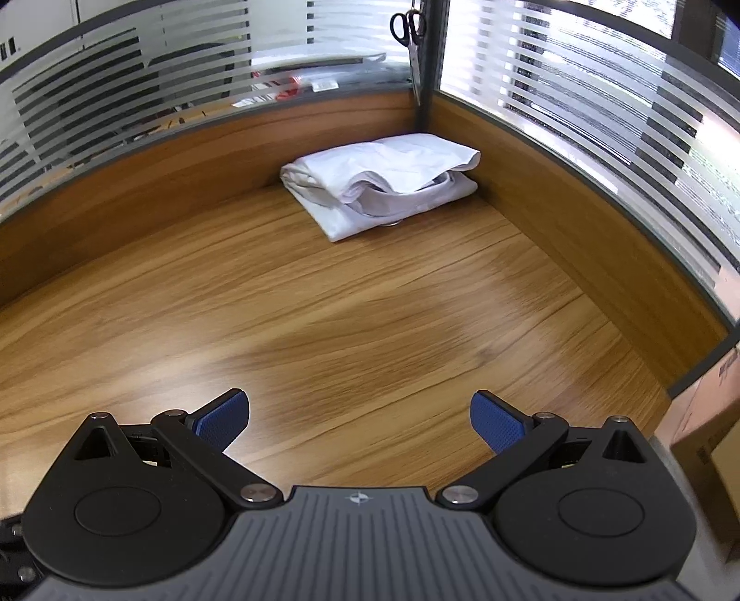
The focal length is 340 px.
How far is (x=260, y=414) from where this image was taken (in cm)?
27.4

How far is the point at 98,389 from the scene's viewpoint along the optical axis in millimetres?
276

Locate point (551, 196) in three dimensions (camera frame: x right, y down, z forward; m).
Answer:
(0.239, -0.144, 0.363)

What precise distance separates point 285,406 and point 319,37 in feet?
1.551

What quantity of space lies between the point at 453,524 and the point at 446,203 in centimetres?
47.3

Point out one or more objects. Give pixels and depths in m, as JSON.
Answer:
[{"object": "white garment", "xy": [383, 180], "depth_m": 0.365}, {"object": "wooden desk", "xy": [370, 323], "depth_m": 0.335}]

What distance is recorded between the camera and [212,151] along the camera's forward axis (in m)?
0.408

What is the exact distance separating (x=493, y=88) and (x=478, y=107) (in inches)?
1.74

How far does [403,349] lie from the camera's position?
317 millimetres

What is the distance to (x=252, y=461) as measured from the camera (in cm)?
24.7

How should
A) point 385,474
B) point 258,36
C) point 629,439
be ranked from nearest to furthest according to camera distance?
point 629,439 < point 385,474 < point 258,36

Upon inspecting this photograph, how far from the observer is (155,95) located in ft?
1.050

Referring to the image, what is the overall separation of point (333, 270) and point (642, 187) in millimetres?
365

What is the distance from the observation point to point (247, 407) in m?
0.124

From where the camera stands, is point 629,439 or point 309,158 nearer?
point 629,439

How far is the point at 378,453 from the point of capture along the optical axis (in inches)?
10.07

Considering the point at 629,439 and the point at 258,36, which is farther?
the point at 258,36

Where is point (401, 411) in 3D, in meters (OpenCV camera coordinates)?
(0.035, 0.084, 0.279)
